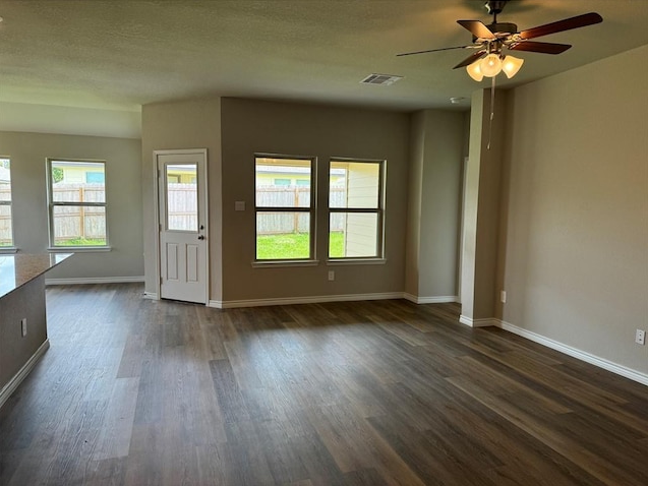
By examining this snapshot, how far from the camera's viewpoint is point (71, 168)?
257 inches

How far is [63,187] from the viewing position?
650cm

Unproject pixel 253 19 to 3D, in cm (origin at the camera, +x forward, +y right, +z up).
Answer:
(271, -46, 147)

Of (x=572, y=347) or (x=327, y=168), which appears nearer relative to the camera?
(x=572, y=347)

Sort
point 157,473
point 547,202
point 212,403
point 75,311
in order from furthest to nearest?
point 75,311 → point 547,202 → point 212,403 → point 157,473

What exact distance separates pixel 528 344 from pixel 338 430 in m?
2.48

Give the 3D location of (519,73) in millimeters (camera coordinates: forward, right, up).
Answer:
(3823, 1806, 1566)

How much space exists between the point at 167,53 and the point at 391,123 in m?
3.17

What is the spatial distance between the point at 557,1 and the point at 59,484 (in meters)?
3.66

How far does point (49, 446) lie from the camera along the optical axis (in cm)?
219

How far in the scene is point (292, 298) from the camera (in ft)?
17.9

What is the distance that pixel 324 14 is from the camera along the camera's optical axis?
263 centimetres

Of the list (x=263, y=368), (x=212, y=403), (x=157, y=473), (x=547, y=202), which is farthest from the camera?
(x=547, y=202)

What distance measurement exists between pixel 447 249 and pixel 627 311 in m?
2.55

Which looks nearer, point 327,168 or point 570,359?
point 570,359

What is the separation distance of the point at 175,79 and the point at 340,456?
3.71 metres

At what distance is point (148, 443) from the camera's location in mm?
2245

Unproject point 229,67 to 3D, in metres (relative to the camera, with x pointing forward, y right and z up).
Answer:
(3.72, -0.85, 1.58)

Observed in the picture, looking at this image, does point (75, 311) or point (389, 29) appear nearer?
point (389, 29)

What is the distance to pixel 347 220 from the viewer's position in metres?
5.69

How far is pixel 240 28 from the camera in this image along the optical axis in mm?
2859

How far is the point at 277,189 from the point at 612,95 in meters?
3.58

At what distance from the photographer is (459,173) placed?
559cm
